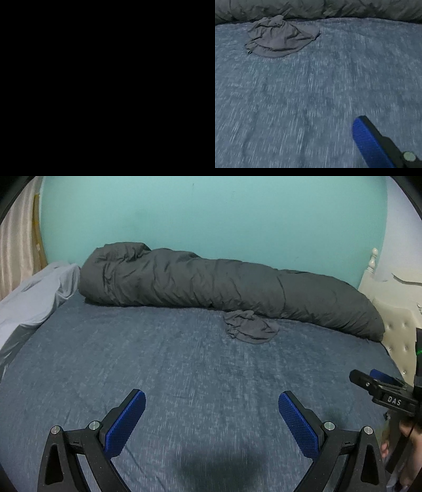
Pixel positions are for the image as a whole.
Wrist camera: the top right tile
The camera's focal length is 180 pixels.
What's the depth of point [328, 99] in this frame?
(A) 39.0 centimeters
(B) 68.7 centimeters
A
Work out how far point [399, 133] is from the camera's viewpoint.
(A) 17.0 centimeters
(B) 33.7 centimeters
B
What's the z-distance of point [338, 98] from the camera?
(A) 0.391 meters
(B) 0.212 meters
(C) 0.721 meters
A
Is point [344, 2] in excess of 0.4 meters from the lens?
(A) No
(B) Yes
B
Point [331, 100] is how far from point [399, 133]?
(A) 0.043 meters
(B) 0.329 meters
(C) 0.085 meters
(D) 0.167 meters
D
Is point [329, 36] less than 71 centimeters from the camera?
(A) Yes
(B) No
A
